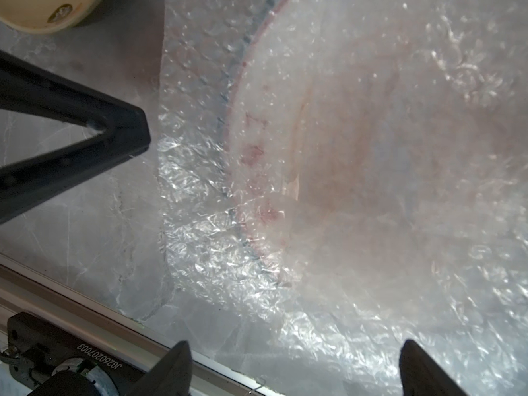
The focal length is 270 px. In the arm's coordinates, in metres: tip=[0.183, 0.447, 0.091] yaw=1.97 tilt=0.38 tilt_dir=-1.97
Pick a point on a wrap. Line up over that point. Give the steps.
Wrap: pixel (418, 156)
Spot straight below the gripper: (331, 266)
Error right in the image ≈ 0.046 m
Error up in the image ≈ 0.064 m
Image right, in the arm's axes = (cos(yaw), sin(yaw)) = (cos(1.97), sin(1.97)) = (-0.389, 0.921)
Image up, in the arm's axes = (-sin(yaw), cos(yaw)) = (-0.921, -0.389)
Move = error right × image right + error up × image up = 0.046 × (-0.389, 0.921) + 0.064 × (-0.921, -0.389) = (-0.077, 0.017) m
New position = tip + move = (0.183, 0.447) + (-0.077, 0.017) = (0.106, 0.464) m
Length of the move = √((-0.077)² + 0.017²) = 0.079 m
Lined up before moving (within 0.02 m)? 0.079 ≥ 0.02, so no
